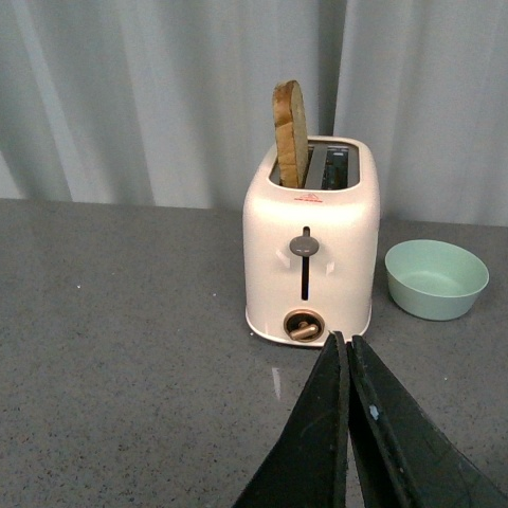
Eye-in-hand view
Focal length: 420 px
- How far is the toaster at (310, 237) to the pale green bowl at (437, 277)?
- Somewhere around 11 inches.
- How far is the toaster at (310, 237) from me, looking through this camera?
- I'd estimate 14 inches.
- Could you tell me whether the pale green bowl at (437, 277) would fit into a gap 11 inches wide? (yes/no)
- yes
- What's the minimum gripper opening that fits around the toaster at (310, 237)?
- The toaster at (310, 237): about 5 inches.
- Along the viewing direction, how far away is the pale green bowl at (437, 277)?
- It's about 22 inches away.
